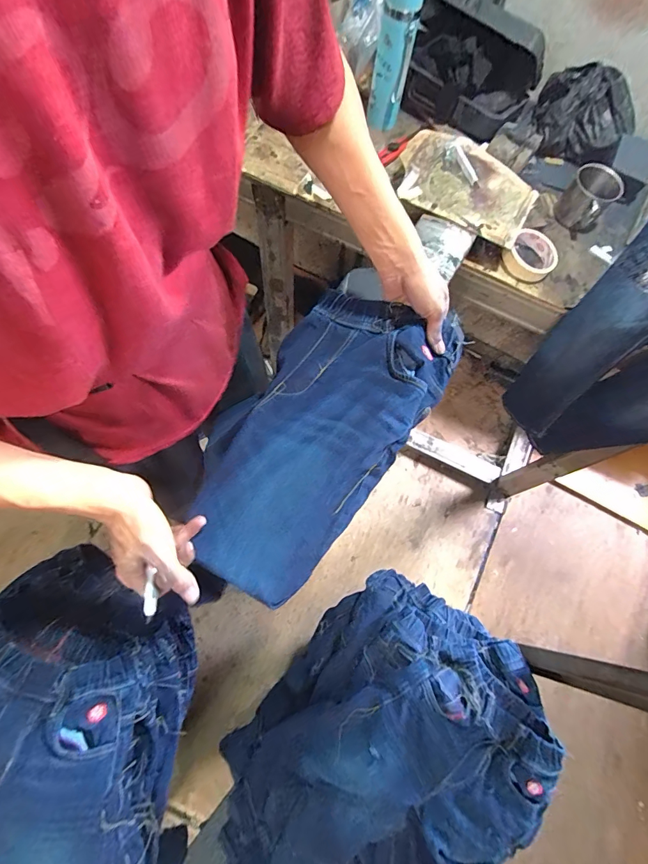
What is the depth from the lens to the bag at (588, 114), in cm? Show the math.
Edge pixels: (528, 115), (634, 115)
Physical size across the view ~ 21.0 cm
Apparent size = 634 - 528 = 106 px
Focal length ~ 400 px
Depth = focal length * physical size / apparent size = 400 * 21.0 / 106 = 79.2 cm
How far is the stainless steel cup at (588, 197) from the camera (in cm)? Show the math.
Edge pixels: (612, 169), (559, 224)
Physical size across the view ~ 14.1 cm
Apparent size = sqrt((612 - 559)**2 + (224 - 169)**2) = 76 px
Depth = focal length * physical size / apparent size = 400 * 14.1 / 76 = 74.2 cm
